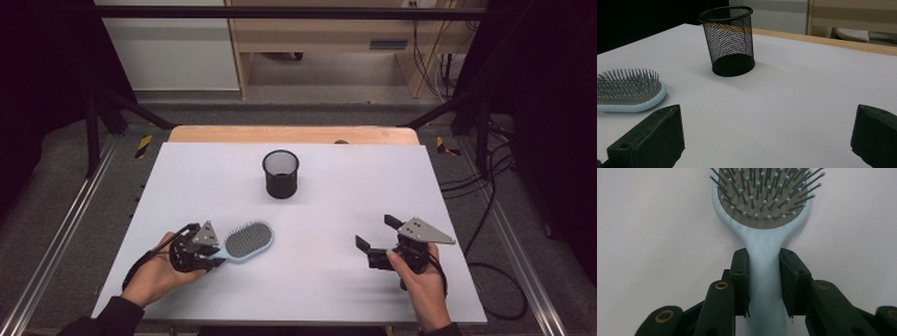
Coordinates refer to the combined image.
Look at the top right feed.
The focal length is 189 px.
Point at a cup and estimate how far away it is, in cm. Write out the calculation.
Location: (730, 40)
Endpoints: (706, 42), (752, 40)
Apparent span = sqrt((752 - 706)^2 + (42 - 40)^2) = 46 px
Physical span: about 7.6 cm
Distance from the camera = focal length * physical span / apparent span = 189 * 7.6 / 46 = 31.2 cm
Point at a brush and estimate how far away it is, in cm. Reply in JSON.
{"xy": [625, 94], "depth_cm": 27.4}
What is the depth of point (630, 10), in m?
1.152
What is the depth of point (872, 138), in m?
0.082
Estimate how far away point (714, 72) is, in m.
0.344
